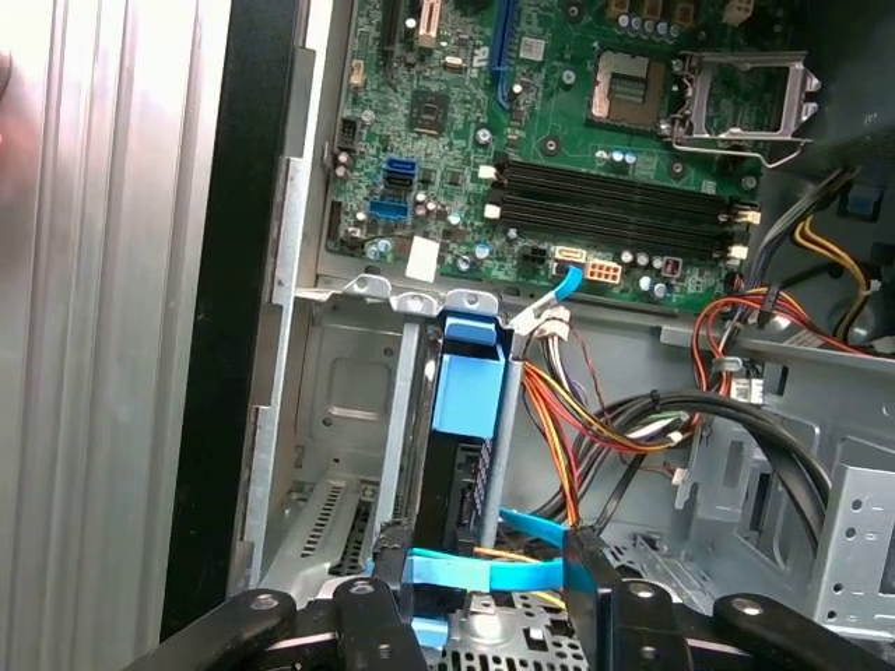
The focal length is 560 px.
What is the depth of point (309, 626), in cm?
9.7
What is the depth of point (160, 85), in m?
0.33
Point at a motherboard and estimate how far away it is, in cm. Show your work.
Location: (508, 146)
Endpoints: (342, 109), (762, 158)
Size in the image = sqrt((762 - 342)^2 + (158 - 109)^2) = 423 px
Real size ≈ 24.4 cm
Distance = focal length * real size / size in the image = 560 * 24.4 / 423 = 32.3 cm
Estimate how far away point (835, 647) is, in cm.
9.0
